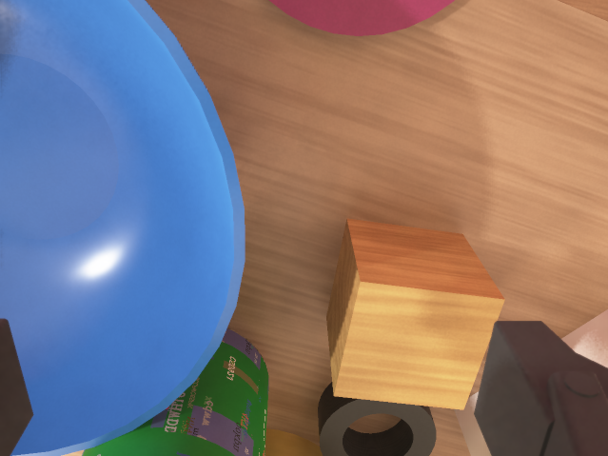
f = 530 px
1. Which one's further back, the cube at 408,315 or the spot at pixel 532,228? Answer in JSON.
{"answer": "spot at pixel 532,228"}
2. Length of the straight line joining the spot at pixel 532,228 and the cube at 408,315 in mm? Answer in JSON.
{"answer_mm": 77}
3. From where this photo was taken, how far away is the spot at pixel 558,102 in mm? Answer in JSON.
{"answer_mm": 194}
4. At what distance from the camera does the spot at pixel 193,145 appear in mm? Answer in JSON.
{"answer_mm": 170}
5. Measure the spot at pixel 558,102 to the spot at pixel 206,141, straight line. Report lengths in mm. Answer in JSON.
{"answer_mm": 128}
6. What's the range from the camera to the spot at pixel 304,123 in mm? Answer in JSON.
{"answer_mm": 196}
